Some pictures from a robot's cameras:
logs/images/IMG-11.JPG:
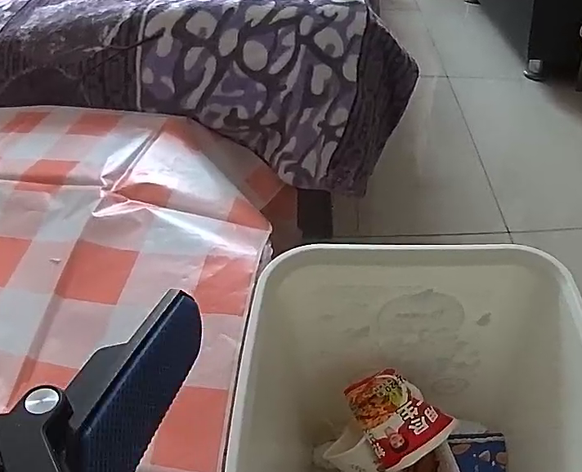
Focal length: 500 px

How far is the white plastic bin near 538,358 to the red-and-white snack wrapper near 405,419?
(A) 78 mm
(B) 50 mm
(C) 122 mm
C
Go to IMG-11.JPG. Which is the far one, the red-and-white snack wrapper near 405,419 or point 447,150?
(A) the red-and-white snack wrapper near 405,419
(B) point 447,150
B
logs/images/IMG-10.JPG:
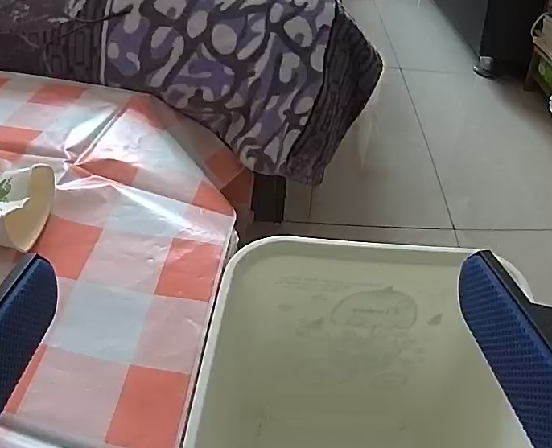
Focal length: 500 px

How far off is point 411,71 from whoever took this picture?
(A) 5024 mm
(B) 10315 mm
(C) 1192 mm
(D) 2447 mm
C
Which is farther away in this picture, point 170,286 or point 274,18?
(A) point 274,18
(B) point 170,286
A
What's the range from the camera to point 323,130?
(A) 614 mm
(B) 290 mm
A
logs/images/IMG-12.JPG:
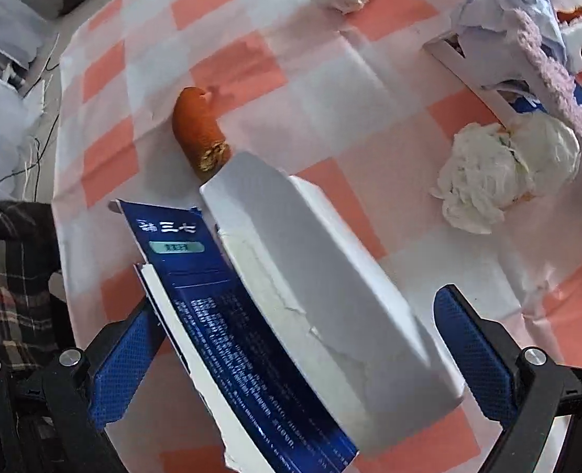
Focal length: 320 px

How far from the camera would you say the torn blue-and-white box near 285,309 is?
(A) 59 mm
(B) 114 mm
B
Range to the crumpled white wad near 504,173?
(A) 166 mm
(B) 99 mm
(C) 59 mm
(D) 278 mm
B
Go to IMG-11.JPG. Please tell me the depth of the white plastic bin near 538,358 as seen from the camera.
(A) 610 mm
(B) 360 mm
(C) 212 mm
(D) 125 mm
B
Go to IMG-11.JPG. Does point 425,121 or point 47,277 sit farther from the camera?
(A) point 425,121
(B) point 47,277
A
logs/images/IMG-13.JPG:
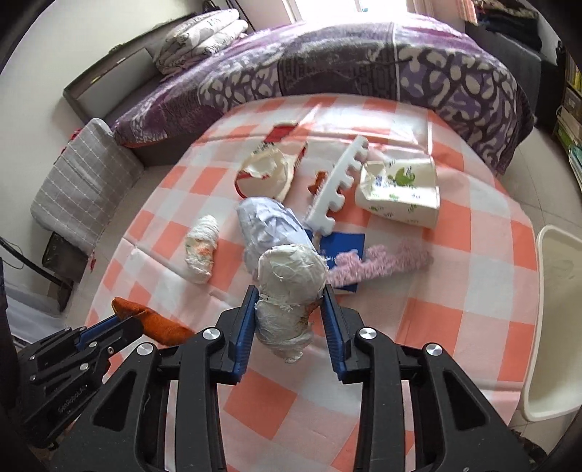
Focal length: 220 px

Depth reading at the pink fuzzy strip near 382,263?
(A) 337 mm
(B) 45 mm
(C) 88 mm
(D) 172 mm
D
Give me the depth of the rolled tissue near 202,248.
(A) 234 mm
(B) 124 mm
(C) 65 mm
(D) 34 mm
A
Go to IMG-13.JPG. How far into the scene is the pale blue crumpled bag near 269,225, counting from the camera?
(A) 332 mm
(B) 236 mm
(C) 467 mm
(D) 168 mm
D
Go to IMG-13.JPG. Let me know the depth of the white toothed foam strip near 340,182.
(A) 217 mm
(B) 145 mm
A
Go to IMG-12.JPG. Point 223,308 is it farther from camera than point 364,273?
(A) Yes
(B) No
A
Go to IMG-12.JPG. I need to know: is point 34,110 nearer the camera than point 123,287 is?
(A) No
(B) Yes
A
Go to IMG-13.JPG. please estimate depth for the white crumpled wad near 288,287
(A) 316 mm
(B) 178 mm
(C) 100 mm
C
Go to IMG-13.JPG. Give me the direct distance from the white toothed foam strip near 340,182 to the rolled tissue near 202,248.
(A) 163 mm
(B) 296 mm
A
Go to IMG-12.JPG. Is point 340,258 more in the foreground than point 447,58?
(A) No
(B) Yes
B
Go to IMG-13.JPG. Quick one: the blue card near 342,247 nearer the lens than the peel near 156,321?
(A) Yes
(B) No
B
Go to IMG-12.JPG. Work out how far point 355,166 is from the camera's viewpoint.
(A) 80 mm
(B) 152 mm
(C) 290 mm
B
